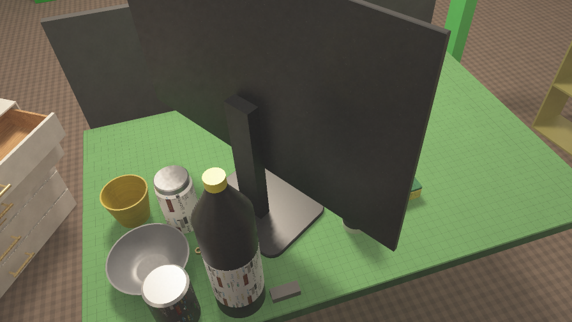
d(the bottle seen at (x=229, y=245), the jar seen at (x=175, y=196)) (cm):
23.8
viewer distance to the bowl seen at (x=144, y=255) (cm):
84.6
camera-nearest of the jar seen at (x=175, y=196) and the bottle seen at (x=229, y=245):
bottle
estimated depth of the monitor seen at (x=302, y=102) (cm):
62.5
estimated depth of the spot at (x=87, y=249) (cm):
86.5
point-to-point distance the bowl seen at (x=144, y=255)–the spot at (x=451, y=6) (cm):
162.7
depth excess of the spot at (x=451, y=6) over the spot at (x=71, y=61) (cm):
76.6
